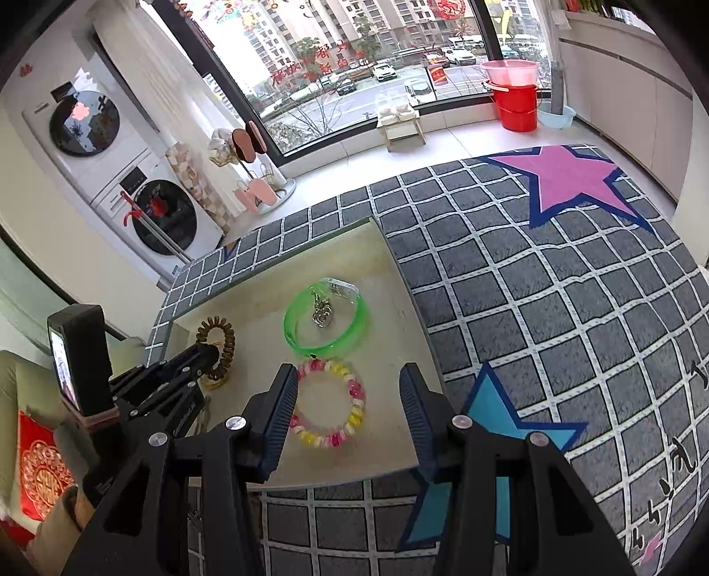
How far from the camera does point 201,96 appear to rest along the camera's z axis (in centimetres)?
121.4

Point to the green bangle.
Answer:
(328,326)

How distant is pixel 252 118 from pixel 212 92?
37.0 cm

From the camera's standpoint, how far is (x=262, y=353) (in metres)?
0.245

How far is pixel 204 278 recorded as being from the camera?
0.394m

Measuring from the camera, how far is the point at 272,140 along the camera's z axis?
1.666m

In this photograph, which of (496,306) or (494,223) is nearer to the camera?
(496,306)

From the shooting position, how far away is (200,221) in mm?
1568

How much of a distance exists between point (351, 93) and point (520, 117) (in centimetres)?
109.5

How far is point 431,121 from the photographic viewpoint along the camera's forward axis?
4.768ft

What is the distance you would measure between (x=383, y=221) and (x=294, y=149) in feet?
6.060

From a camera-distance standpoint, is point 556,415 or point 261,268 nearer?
point 556,415

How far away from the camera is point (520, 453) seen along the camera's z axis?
0.202 ft

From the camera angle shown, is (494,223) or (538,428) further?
(494,223)

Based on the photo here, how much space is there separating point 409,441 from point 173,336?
30.6cm

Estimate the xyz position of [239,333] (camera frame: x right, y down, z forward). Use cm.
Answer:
(-11.6, 3.4, 27.6)

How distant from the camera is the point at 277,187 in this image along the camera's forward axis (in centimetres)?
175.9

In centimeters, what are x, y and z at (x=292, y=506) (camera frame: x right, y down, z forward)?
(-4.0, 14.9, 15.5)

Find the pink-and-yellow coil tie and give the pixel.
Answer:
(330, 410)
